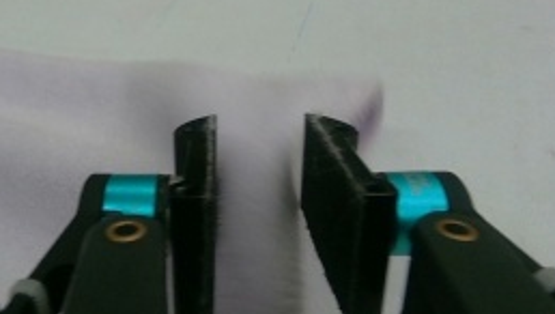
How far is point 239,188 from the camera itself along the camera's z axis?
134 millimetres

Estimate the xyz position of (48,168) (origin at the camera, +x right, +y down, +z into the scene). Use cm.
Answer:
(-8.3, 0.4, 16.1)

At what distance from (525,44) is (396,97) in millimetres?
61

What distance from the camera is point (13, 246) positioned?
0.157 metres

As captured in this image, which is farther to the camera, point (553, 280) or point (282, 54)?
point (282, 54)

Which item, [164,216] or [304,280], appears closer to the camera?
[164,216]

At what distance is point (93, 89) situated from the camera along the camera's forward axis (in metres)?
0.177

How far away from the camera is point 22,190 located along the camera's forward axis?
0.532ft

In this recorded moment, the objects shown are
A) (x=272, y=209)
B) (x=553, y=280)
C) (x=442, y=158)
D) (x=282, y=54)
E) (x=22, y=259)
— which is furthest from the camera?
(x=282, y=54)

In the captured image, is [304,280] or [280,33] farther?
[280,33]

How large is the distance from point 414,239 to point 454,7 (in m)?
0.176

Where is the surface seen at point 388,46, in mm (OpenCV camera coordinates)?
(47, -48, 208)

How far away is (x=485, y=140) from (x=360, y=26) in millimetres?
76

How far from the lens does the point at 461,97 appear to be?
0.621ft

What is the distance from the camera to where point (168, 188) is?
80 millimetres

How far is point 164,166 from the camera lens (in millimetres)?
158

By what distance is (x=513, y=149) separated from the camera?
17.4 cm

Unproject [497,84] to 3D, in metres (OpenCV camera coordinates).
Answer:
(0.084, -0.028, 0.192)

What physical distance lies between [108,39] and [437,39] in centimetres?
15.3

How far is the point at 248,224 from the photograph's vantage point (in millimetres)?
125

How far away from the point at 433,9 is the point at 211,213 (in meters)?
0.182

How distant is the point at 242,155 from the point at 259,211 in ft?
0.072

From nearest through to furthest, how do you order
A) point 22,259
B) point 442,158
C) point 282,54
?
point 22,259 < point 442,158 < point 282,54
